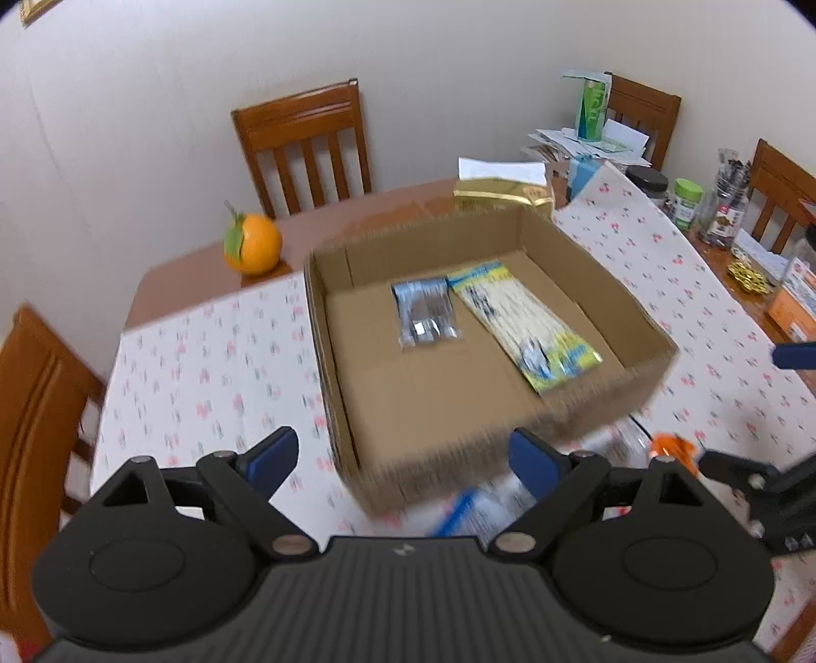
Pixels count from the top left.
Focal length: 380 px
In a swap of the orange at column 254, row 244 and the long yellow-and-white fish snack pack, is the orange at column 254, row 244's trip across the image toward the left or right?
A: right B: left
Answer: A
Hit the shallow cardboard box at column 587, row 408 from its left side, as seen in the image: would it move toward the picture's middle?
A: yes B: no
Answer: B
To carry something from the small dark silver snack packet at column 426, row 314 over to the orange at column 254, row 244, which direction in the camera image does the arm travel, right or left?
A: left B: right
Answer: A
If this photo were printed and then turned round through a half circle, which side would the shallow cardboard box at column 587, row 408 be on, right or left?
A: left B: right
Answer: A
